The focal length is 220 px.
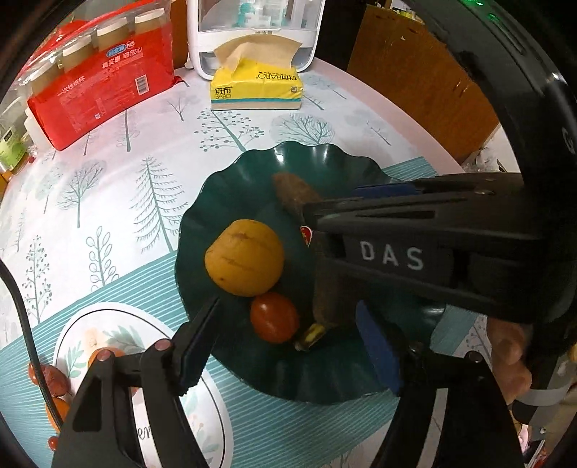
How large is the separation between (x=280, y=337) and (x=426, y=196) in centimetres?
11.8

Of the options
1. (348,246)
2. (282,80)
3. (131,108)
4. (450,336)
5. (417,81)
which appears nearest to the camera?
(348,246)

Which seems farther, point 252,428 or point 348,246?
point 252,428

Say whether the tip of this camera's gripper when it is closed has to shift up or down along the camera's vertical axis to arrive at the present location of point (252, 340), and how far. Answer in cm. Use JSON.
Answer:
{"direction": "down", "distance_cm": 3.2}

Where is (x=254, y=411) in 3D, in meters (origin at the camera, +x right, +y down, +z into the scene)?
(-0.025, 0.125, 0.130)

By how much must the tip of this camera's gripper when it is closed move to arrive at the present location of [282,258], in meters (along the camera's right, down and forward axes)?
(-0.003, -0.025, 0.014)

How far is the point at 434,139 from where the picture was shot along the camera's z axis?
33.7 cm

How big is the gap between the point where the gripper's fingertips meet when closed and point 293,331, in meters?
0.03

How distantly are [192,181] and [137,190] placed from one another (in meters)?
0.07

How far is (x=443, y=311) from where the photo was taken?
0.501 ft

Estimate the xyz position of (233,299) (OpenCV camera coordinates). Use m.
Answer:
(-0.038, 0.040, 0.153)

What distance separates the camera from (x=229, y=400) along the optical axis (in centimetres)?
13.1

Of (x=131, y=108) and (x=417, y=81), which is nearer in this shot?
(x=131, y=108)

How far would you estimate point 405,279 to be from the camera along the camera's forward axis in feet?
0.16

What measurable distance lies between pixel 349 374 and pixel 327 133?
28.5 cm

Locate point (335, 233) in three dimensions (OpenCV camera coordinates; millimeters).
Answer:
(14, -3, 63)

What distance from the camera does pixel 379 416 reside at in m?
0.13

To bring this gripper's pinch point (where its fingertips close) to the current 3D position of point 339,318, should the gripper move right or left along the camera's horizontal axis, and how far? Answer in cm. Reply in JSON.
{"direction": "right", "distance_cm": 3.6}

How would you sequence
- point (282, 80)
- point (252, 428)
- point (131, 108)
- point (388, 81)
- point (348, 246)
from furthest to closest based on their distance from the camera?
1. point (388, 81)
2. point (131, 108)
3. point (282, 80)
4. point (252, 428)
5. point (348, 246)

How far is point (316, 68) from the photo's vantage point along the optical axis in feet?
1.34

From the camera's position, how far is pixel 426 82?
1.02 metres

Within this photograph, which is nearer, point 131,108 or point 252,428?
point 252,428

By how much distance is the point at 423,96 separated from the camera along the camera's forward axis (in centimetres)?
111.9

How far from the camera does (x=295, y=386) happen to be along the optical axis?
0.12m

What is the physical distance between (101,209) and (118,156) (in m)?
0.09

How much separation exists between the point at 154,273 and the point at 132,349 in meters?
0.07

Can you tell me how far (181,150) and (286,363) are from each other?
0.832 feet
